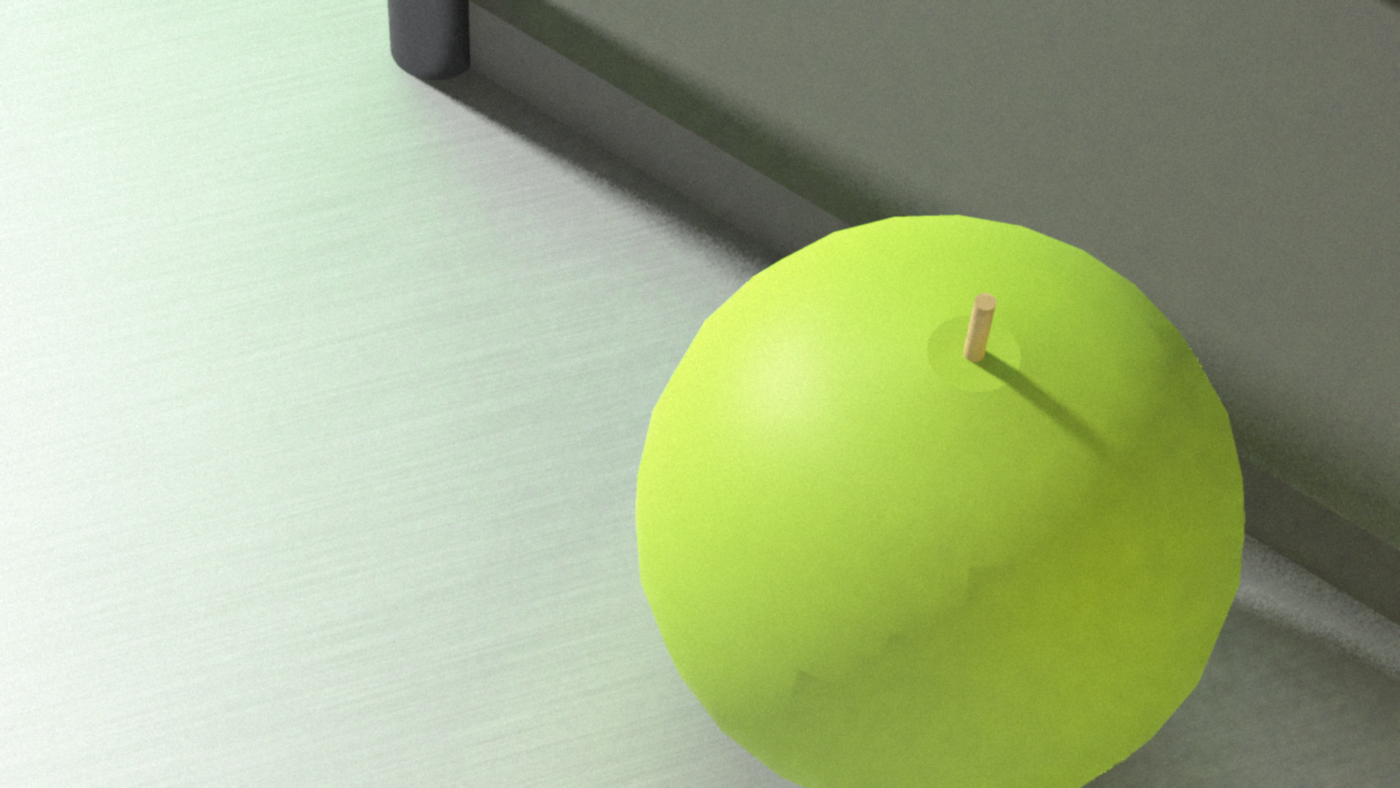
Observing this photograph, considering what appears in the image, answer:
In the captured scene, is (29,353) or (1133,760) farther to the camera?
(29,353)

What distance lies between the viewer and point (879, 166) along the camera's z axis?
1.352 feet

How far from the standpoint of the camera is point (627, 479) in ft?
1.30

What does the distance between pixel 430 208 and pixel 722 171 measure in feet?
0.15

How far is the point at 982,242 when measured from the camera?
33.9cm

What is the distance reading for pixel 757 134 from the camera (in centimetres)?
41.4

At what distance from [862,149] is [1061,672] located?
0.387ft

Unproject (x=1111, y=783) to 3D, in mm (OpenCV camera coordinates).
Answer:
(56, 53, 372)

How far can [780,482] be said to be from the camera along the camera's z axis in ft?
1.05

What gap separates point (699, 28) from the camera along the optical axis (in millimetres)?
426

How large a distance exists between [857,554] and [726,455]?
21 mm

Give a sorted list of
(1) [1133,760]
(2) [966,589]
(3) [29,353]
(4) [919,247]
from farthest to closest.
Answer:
1. (3) [29,353]
2. (1) [1133,760]
3. (4) [919,247]
4. (2) [966,589]

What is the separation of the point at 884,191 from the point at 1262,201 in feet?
0.19

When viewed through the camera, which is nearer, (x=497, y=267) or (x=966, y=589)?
(x=966, y=589)

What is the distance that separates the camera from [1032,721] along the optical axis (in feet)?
1.06

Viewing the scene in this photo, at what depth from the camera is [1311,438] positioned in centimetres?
38.7

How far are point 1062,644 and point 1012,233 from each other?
5.5 cm

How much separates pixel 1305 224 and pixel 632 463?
0.11m

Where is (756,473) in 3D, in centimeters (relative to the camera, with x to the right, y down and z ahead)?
(0.7, 0.9, 32.4)

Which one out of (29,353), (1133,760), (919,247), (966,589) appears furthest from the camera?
(29,353)

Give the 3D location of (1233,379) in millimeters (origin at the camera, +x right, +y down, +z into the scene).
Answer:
(76, -2, 393)

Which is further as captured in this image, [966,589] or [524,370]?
[524,370]

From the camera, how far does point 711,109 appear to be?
417 mm
